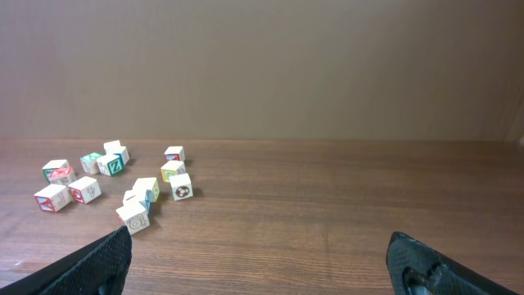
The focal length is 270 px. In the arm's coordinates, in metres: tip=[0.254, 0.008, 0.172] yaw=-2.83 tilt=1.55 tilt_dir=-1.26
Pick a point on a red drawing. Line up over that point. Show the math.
Red drawing: at (77, 193)
Going straight down, the gripper lands: below the picture
Error right in the picture: about -0.296 m
Error up in the picture: about 0.278 m
Picture right, in the arm's axes = (cos(yaw), sin(yaw)) = (cos(-2.83), sin(-2.83)) = (-0.952, -0.307)
Picture up, in the arm's axes = (-sin(yaw), cos(yaw)) = (0.307, -0.952)
Move = error right * picture right + error up * picture up = -0.296 * (-0.952, -0.307) + 0.278 * (0.307, -0.952) = (0.367, -0.174) m
Goal = tip + move = (0.254, 0.008) + (0.367, -0.174) = (0.621, -0.166) m
Length of the move = sqrt(0.367^2 + (-0.174)^2) = 0.406 m
Lined up already (within 0.02 m)? 0.406 >= 0.02, so no
